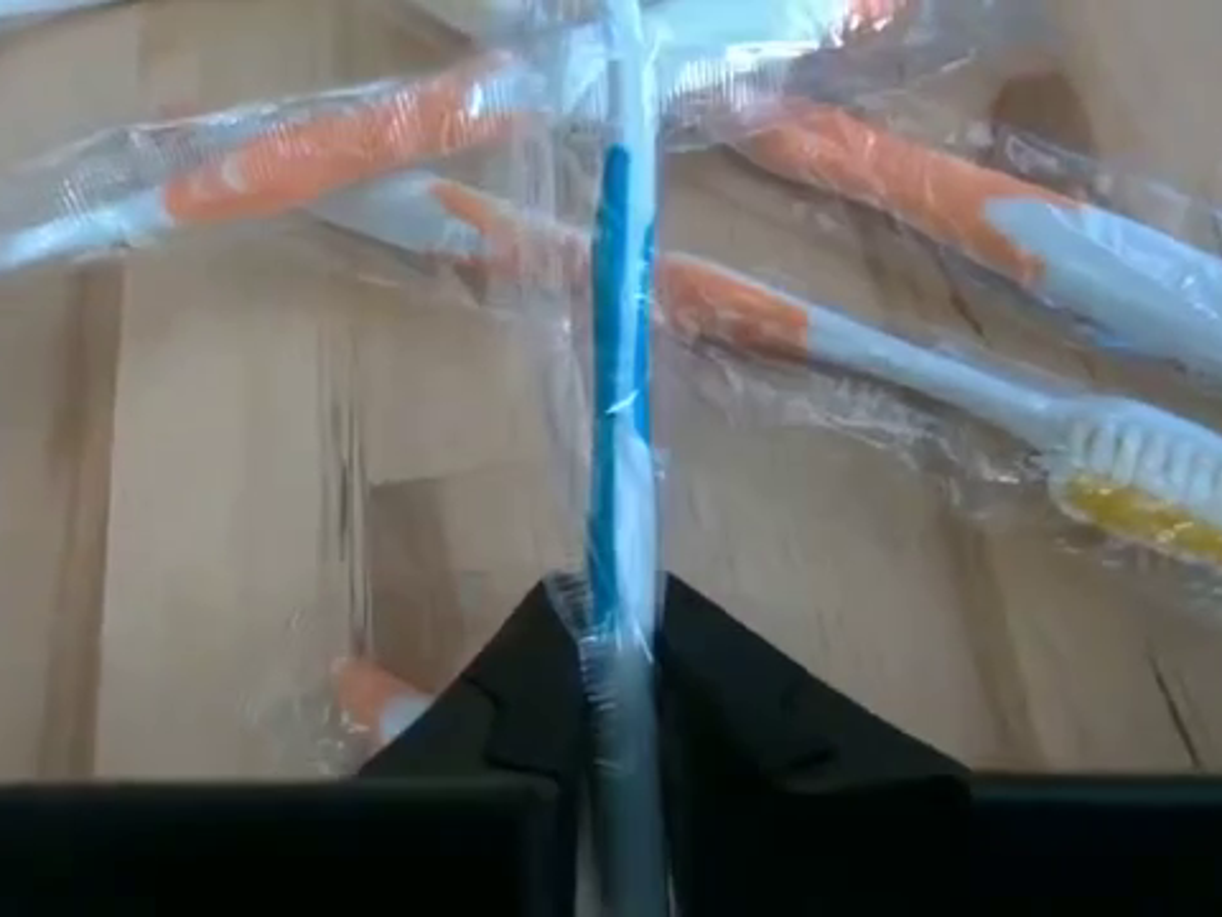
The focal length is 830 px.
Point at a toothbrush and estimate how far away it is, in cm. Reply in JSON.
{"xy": [1164, 294], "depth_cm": 10.9}
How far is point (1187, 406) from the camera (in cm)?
10.9
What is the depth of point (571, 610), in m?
0.090
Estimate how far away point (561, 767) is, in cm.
6.1
